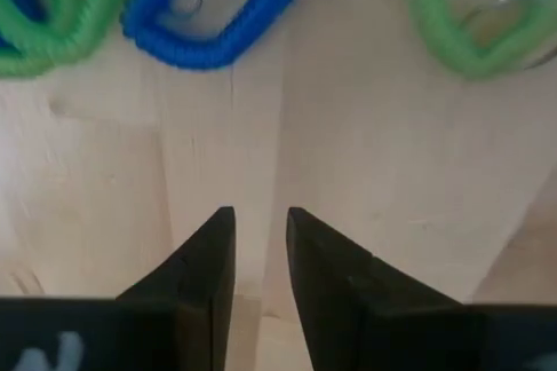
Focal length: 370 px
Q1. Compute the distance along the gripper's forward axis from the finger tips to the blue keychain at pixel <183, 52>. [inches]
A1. 1.4

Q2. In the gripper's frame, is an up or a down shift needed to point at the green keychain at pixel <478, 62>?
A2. up

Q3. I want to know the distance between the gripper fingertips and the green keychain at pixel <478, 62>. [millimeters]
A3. 86

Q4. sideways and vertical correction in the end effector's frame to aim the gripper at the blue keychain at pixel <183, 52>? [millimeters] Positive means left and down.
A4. [25, -49]

